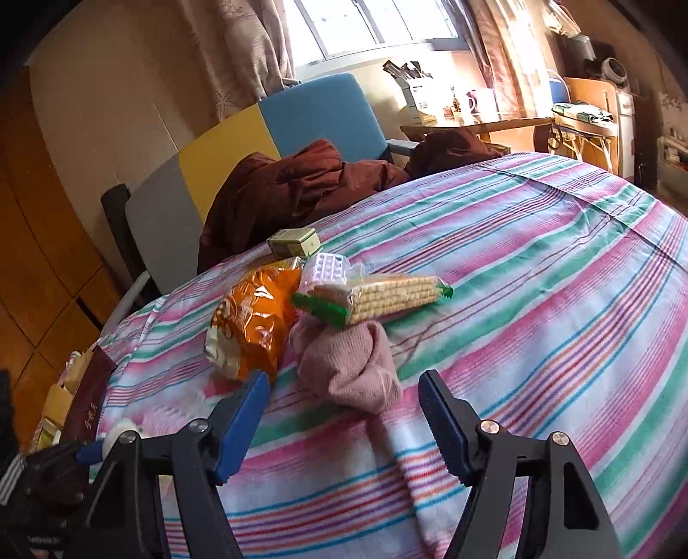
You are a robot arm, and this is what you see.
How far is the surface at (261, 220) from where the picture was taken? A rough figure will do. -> Roughly 15 in.
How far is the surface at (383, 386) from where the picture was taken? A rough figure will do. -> Roughly 5 in.
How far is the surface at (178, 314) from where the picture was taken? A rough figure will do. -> Roughly 14 in.
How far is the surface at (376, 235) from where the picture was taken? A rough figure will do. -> Roughly 12 in.
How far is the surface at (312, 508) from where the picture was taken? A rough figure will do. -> Roughly 4 in.
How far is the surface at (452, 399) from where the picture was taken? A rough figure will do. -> Roughly 3 in.
